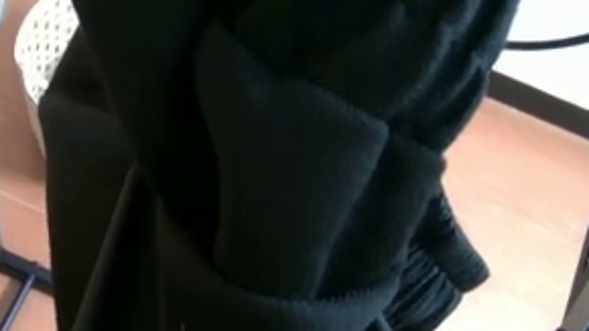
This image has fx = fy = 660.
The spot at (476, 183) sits 153 centimetres from the camera.
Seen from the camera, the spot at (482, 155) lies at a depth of 157 centimetres.
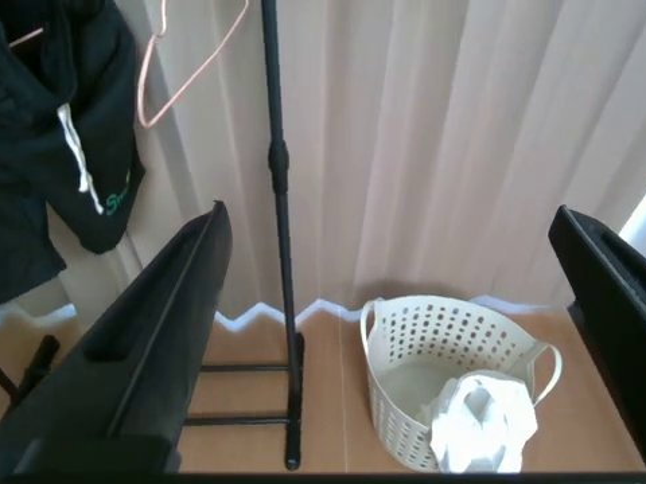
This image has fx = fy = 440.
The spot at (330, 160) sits 111 centimetres from the camera.
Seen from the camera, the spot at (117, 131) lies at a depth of 74 centimetres.
